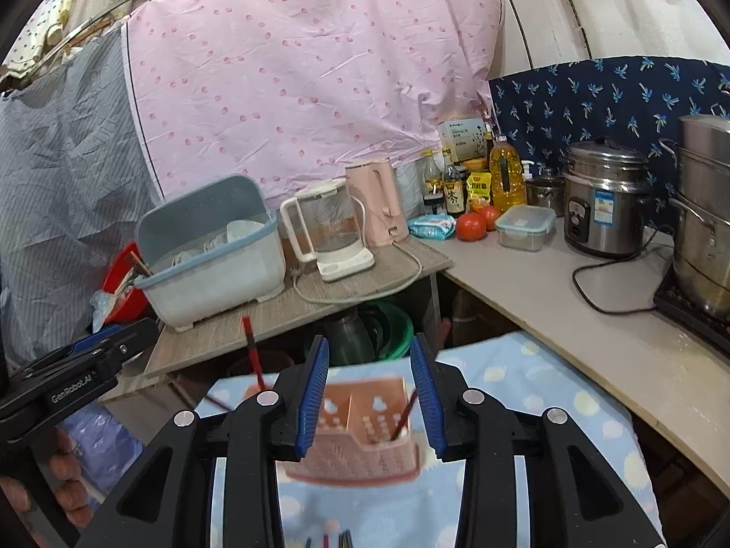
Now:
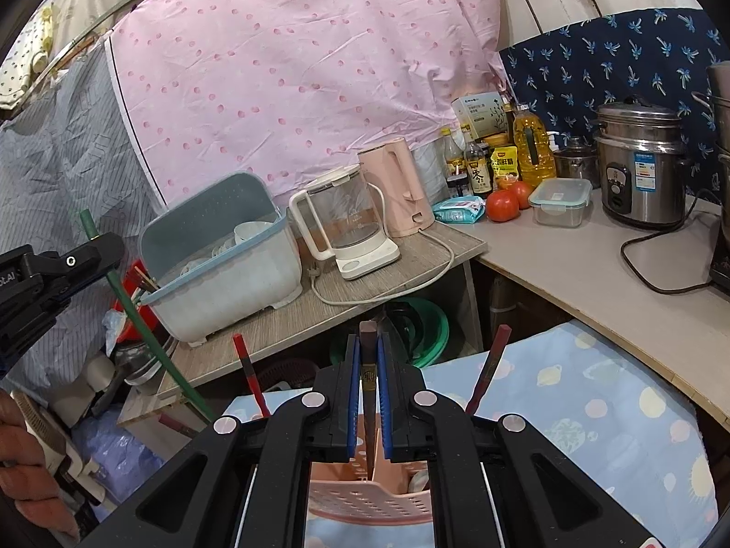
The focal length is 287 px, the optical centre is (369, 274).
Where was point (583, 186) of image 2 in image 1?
[547, 215]
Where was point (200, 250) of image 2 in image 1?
[192, 241]
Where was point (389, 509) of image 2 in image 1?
[358, 468]
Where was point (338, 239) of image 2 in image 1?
[320, 244]
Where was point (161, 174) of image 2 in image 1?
[162, 166]
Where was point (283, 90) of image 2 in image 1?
[283, 100]
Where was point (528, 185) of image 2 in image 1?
[497, 209]
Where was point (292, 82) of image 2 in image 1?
[292, 93]
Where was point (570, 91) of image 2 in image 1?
[550, 125]
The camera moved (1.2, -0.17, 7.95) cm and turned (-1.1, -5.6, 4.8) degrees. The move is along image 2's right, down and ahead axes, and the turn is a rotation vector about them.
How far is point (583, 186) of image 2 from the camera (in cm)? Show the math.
In image 1: (547, 215)
Lens distortion: too large to triangulate
Estimated depth ≈ 52.3 cm
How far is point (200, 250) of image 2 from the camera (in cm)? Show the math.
In image 1: (192, 241)
Lens distortion: too large to triangulate
Estimated depth ≈ 72.9 cm
